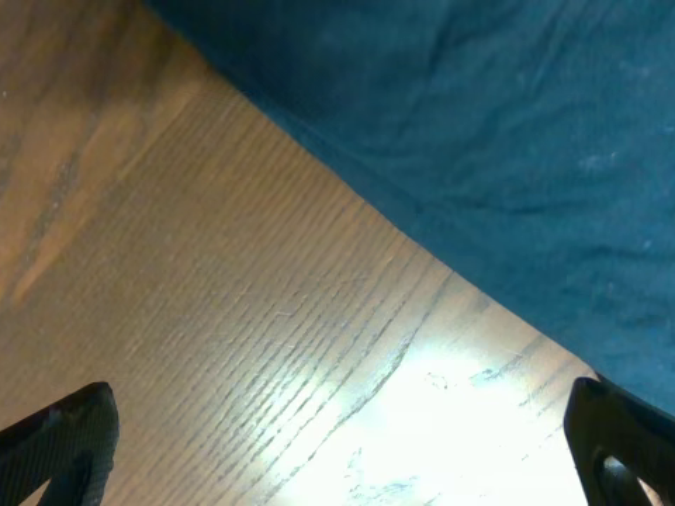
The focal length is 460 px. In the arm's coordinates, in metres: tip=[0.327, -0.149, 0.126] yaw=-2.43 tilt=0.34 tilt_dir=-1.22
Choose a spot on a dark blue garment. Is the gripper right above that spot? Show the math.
Dark blue garment: at (558, 131)
Going straight down, the gripper lands at: (305, 293)
Offset right in the picture ≈ 0.116 m
Offset up in the picture ≈ 0.078 m
Picture right, in the arm's axes = (cos(yaw), sin(yaw)) = (cos(-2.43), sin(-2.43)) = (-0.757, -0.653)
Picture up, in the arm's axes = (-sin(yaw), cos(yaw)) = (0.653, -0.757)
Move = offset right × picture right + offset up × picture up = 0.116 × (-0.757, -0.653) + 0.078 × (0.653, -0.757) = (-0.037, -0.135) m
New position = tip + move = (0.327, -0.149) + (-0.037, -0.135) = (0.290, -0.284) m
Distance to move = √((-0.037)² + (-0.135)²) = 0.140 m
Lined up (within 0.02 m)? 0.140 ≥ 0.02, so no
